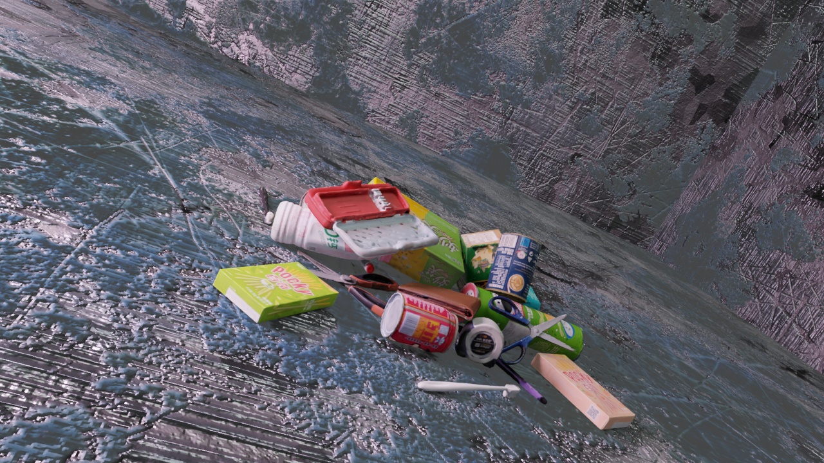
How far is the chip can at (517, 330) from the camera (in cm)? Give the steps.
Edges: (461, 291), (583, 341)
True size parallel to the image plane: about 23.0 cm
Size in the image = sqrt((583 - 461)^2 + (341 - 291)^2) = 132 px
Focal length: about 590 px
Distance from the camera = focal length * true size / size in the image = 590 * 23.0 / 132 = 102.8 cm
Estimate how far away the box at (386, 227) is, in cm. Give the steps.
Edges: (304, 198), (438, 240)
True size parallel to the image plane: about 22.7 cm
Size in the image = sqrt((438 - 304)^2 + (240 - 198)^2) = 140 px
Distance from the camera = focal length * true size / size in the image = 590 * 22.7 / 140 = 95.7 cm
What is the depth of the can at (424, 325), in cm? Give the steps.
Edges: (383, 311), (457, 335)
True size parallel to the image plane: about 11.0 cm
Size in the image = sqrt((457 - 383)^2 + (335 - 311)^2) = 78 px
Distance from the camera = focal length * true size / size in the image = 590 * 11.0 / 78 = 83.2 cm
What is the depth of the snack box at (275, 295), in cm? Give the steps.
Edges: (225, 296), (331, 287)
True size parallel to the image plane: about 14.0 cm
Size in the image = sqrt((331 - 225)^2 + (296 - 287)^2) = 106 px
Distance from the camera = focal length * true size / size in the image = 590 * 14.0 / 106 = 77.9 cm
